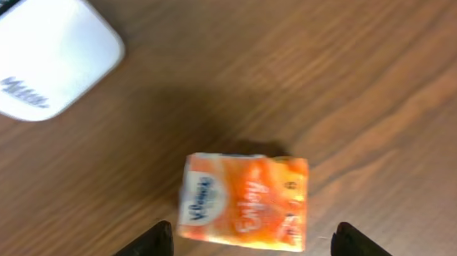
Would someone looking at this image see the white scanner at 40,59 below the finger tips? no
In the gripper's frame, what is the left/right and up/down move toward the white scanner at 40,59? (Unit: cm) left: 12.1 centimetres; up: 4.7 centimetres
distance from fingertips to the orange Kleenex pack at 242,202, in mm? roughly 57 millimetres
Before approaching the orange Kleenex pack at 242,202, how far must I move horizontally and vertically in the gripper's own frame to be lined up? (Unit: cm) left: 0.4 centimetres; down: 2.5 centimetres
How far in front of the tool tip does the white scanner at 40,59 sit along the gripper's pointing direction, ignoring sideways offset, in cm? roughly 8.8 centimetres
